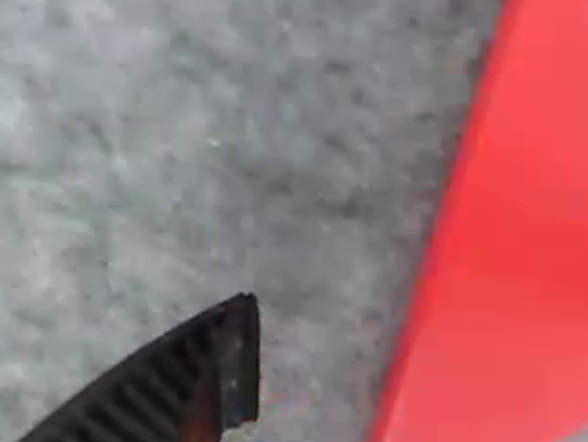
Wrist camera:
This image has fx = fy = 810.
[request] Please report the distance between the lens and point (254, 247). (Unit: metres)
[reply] 0.123 metres.
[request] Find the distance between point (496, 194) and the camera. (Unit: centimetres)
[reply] 11.5 centimetres.
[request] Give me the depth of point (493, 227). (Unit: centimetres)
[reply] 11.6 centimetres.
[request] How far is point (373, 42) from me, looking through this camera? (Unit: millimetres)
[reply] 111 millimetres.
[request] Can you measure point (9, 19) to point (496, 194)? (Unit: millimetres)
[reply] 71 millimetres.
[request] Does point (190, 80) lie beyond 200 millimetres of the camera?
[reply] No.
